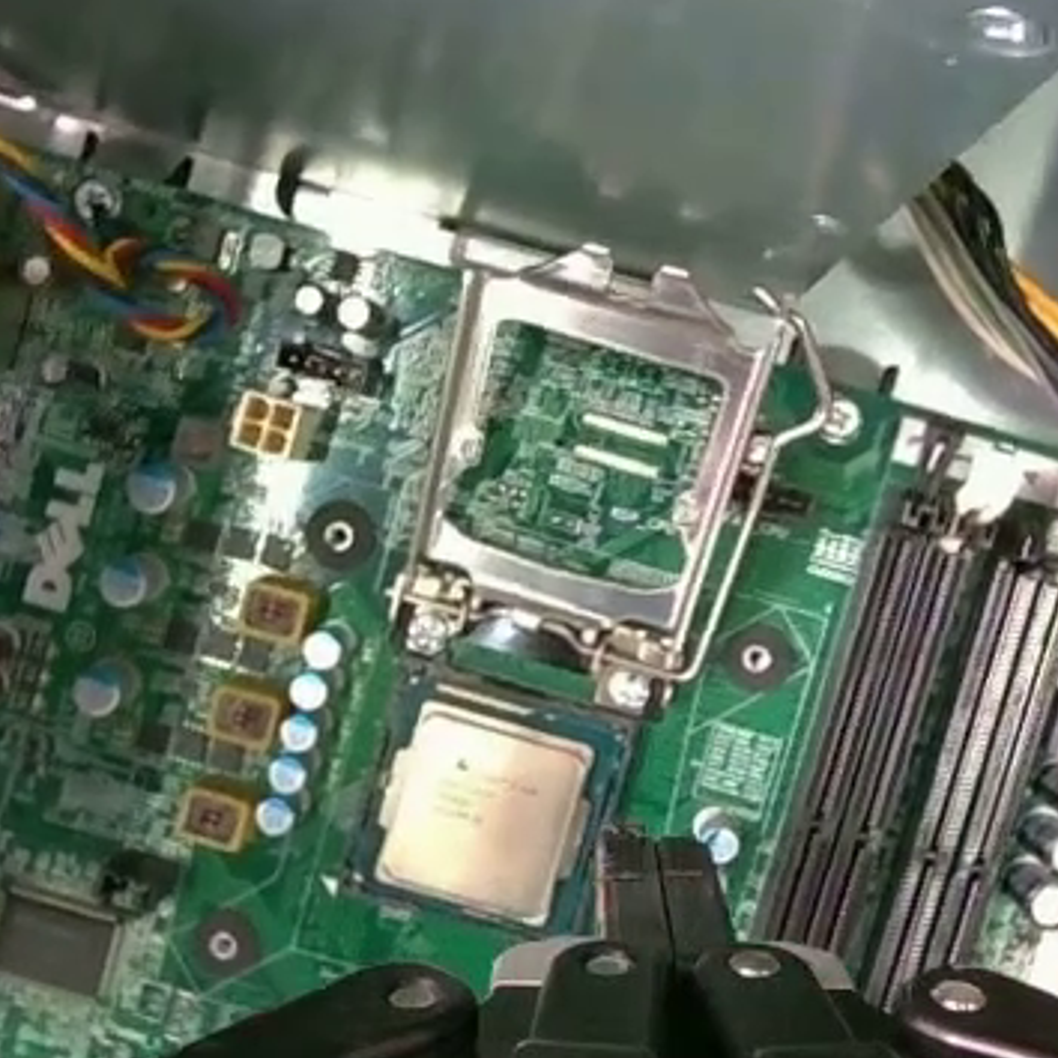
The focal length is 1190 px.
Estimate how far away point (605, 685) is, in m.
0.205
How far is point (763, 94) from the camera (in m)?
0.101
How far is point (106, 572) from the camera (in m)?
0.203
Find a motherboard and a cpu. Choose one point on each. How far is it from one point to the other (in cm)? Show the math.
Motherboard: pixel (109, 664), depth ~ 20.5 cm
Cpu: pixel (473, 802), depth ~ 20.0 cm
Offset across the image ~ 6.8 cm
Depth offset = 20.5 - 20.0 = 0.5 cm
Straight-line distance = sqrt(offset across the image**2 + depth offset**2) = sqrt(6.8**2 + 0.5**2) = 6.8 cm
